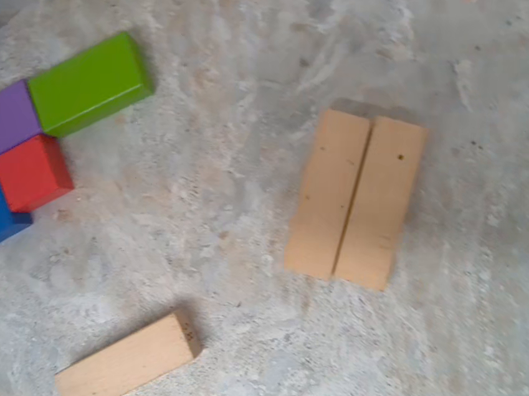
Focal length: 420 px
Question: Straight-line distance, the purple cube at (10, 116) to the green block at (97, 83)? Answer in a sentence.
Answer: It comes to 2.1 inches.

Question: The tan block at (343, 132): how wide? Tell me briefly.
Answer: Just about 1.0 inches.

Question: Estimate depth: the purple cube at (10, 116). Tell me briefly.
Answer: 8.9 inches or so.

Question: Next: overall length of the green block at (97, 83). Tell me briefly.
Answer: Estimated 2.5 inches.

